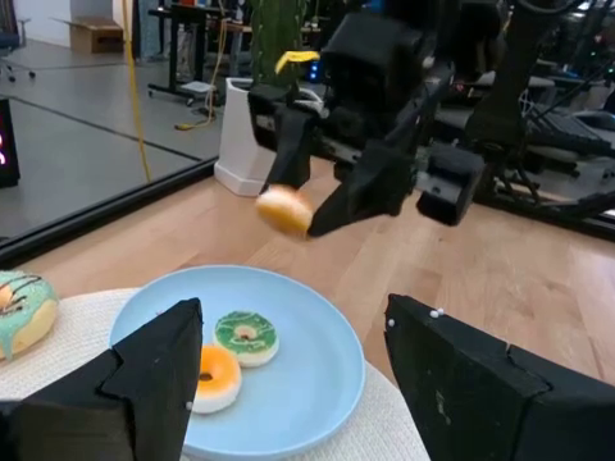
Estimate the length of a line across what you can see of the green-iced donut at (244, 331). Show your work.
Real span ≈ 4.9 cm
Edges: (224, 317), (272, 357)
Apparent span = √((272 - 224)² + (357 - 317)²) = 62 px
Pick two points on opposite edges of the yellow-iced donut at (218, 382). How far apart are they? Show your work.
Real span ≈ 4.3 cm
Edges: (213, 411), (224, 348)
Apparent span = √((224 - 213)² + (411 - 348)²) = 64 px
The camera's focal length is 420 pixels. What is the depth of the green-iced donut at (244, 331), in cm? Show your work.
Depth = focal length · real span / apparent span = 420 · 4.9 / 62 = 33.2 cm
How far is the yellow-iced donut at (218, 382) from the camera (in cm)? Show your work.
Depth = focal length · real span / apparent span = 420 · 4.3 / 64 = 28.2 cm
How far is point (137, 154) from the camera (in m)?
2.948
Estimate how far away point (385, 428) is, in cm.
28.0
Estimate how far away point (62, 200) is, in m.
2.230
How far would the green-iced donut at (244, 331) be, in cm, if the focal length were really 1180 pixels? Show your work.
Depth = focal length · real span / apparent span = 1180 · 4.9 / 62 = 93.3 cm
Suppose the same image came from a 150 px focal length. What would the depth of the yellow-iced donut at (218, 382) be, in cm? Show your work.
Depth = focal length · real span / apparent span = 150 · 4.3 / 64 = 10.1 cm
